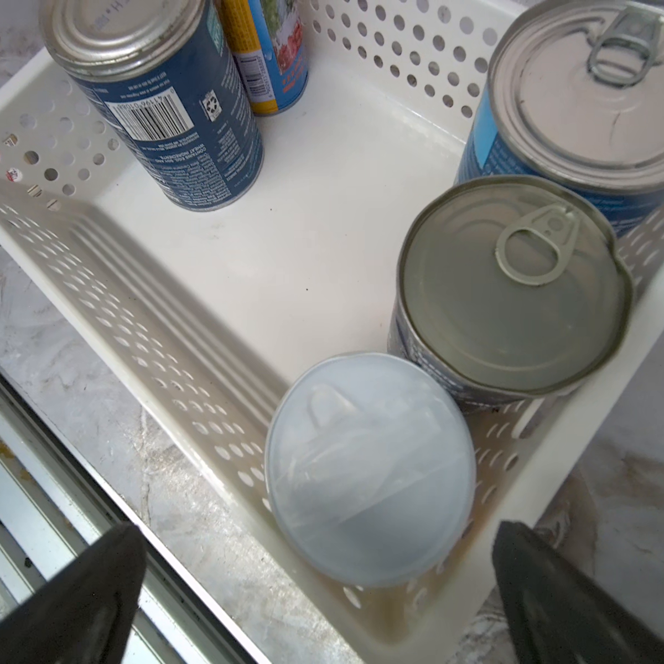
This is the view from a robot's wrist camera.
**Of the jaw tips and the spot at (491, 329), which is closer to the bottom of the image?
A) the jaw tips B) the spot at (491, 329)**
A

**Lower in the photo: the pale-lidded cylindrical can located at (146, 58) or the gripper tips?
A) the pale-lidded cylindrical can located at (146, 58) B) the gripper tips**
B

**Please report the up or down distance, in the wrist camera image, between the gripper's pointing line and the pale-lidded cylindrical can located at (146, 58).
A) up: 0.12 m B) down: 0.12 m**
A

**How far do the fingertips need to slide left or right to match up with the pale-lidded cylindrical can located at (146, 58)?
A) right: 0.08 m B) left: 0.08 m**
B

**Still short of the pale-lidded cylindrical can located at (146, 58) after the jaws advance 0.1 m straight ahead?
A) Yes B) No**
A

